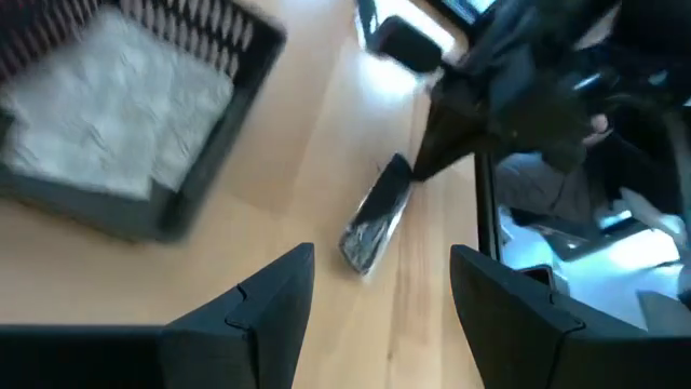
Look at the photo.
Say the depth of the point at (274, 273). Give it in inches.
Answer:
Depth: 3.2in.
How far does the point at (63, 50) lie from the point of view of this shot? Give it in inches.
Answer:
Depth: 7.3in.
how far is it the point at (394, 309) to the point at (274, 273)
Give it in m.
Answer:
It's about 0.178m.
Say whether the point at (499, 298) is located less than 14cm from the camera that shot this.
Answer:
Yes.
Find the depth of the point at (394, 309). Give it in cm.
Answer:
The depth is 24.1cm.
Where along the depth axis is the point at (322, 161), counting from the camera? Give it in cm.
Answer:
That's 26.5cm.
